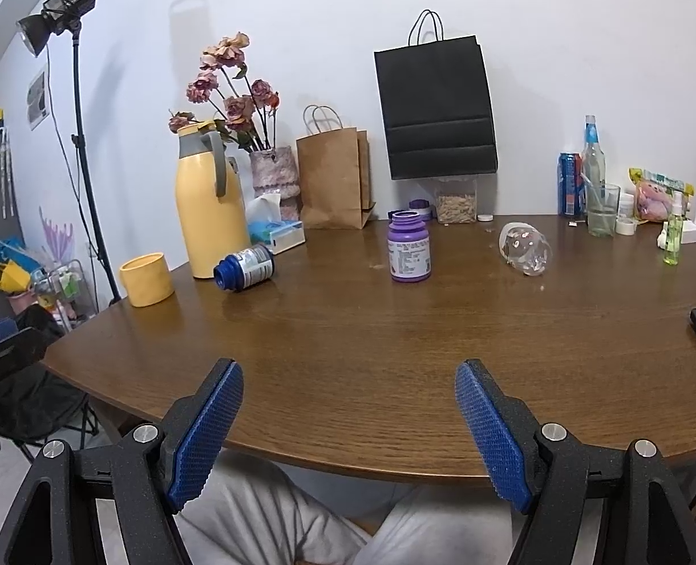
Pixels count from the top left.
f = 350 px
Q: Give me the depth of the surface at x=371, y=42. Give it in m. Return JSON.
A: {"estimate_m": 0.784}
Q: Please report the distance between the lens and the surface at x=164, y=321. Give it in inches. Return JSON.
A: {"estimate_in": 19.7}
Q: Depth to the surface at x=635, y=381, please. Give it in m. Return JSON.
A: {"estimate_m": 0.236}
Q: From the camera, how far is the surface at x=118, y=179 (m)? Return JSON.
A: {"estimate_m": 1.255}
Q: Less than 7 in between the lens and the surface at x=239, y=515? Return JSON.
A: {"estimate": false}
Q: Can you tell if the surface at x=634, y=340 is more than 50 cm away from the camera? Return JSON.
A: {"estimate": false}
